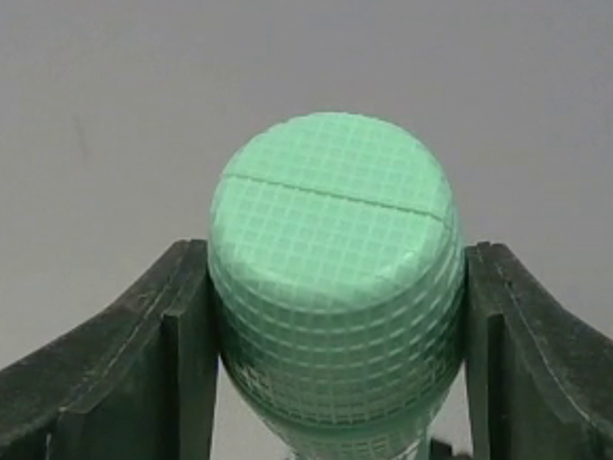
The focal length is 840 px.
The spot at pixel <533, 1> appears at a camera distance of 30.2 cm.
The spot at pixel <18, 157> has a depth from the camera of 35.6 cm.
The additional distance from the camera to the spot at pixel <174, 147>, beyond the spot at pixel <522, 431>, is 26.0 cm.
The camera sees the spot at pixel <102, 15> at a depth of 30.7 cm.
